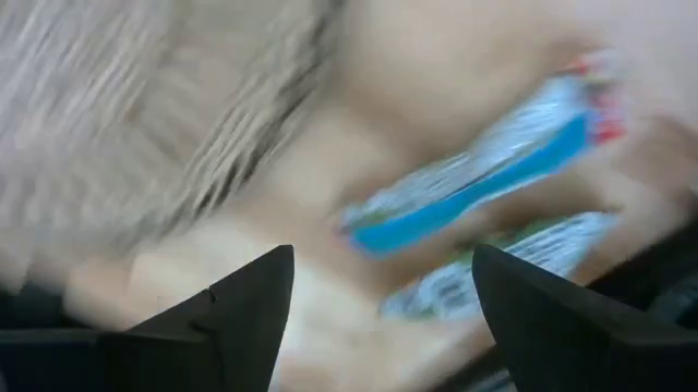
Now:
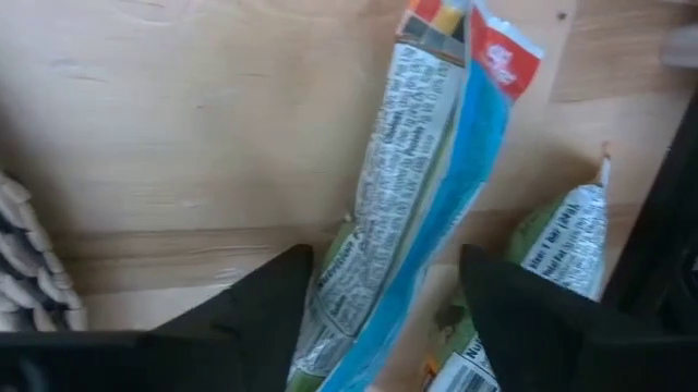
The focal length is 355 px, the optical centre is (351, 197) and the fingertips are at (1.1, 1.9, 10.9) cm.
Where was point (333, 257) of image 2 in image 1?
[443, 162]
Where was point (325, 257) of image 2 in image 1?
[438, 161]
